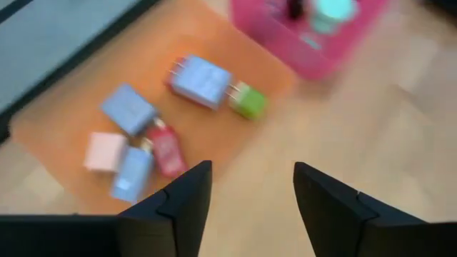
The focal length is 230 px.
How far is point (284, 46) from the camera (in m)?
0.315
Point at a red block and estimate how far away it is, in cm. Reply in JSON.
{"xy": [166, 149], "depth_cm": 25.5}
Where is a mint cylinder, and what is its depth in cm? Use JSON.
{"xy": [332, 11], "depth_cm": 25.6}
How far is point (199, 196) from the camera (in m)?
0.081
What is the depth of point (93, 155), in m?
0.263
